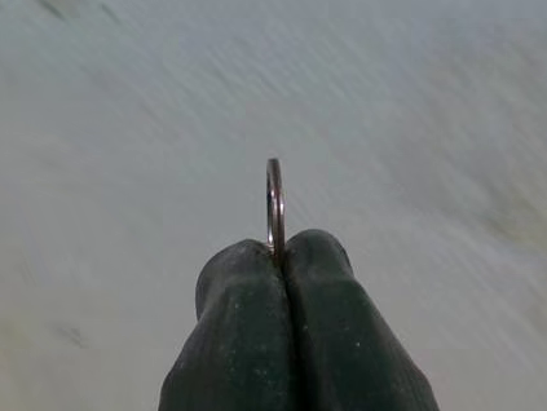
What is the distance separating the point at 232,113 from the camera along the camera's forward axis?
173mm

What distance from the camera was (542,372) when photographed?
0.517 ft

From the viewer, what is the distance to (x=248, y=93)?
6.57 inches

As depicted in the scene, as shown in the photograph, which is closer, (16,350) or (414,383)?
(414,383)

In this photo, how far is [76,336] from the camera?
0.293 m

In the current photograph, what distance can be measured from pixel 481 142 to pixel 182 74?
96 mm

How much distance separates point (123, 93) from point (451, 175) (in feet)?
0.388

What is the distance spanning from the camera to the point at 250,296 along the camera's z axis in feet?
0.235

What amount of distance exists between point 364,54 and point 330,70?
11mm

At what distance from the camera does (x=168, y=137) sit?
191 mm

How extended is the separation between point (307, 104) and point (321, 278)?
90 mm

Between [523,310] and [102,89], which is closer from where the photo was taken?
[523,310]

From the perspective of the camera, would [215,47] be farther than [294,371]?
Yes

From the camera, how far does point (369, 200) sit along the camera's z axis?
6.36 inches

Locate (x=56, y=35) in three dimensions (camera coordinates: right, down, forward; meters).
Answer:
(-0.082, -0.064, 0.197)

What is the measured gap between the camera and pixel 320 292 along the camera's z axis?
0.242ft

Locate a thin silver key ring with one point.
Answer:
(276,202)

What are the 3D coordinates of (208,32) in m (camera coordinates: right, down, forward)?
(-0.020, -0.054, 0.165)
